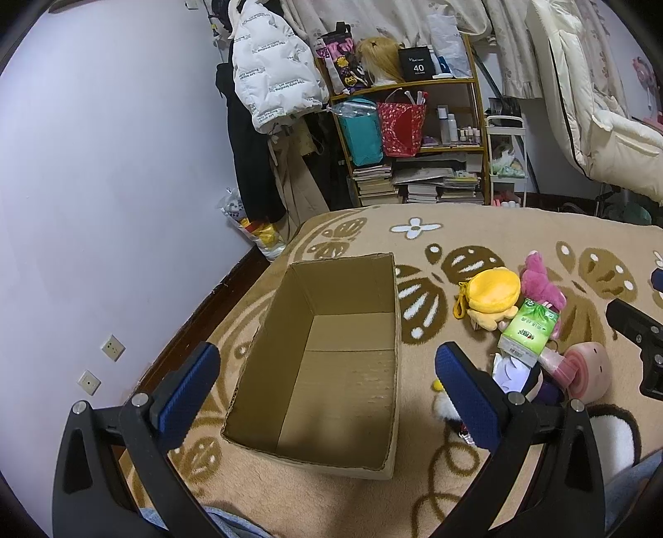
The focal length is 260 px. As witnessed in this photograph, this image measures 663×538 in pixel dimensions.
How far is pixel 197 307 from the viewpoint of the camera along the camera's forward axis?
3.866 ft

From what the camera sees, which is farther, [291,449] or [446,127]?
[446,127]

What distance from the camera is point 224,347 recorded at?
1.401 feet

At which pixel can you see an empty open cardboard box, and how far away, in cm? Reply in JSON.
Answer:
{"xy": [332, 459], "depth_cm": 22.5}

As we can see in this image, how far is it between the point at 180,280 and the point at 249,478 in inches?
42.13

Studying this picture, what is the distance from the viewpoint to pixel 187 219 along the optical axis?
1.081 metres

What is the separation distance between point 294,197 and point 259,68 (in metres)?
0.674

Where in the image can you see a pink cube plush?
[586, 368]

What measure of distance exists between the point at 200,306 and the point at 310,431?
111.9 cm

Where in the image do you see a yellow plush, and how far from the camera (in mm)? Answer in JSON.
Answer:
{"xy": [493, 292], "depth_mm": 269}

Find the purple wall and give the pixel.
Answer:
[104, 207]

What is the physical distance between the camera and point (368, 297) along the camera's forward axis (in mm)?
364

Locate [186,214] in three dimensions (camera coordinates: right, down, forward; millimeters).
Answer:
(-678, -264, 1072)

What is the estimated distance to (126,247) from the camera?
2.704 ft

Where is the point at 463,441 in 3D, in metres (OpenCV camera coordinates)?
(0.150, 0.190, 0.205)

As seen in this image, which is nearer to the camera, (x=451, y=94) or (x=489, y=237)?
(x=489, y=237)

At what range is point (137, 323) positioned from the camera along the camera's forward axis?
87.5 cm

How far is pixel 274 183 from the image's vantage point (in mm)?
1165

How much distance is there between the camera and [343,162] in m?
1.250

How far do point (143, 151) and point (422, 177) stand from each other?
131.7 centimetres

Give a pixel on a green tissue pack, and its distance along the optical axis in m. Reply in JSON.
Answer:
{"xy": [528, 327], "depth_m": 0.213}

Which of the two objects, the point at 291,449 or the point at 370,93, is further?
the point at 370,93
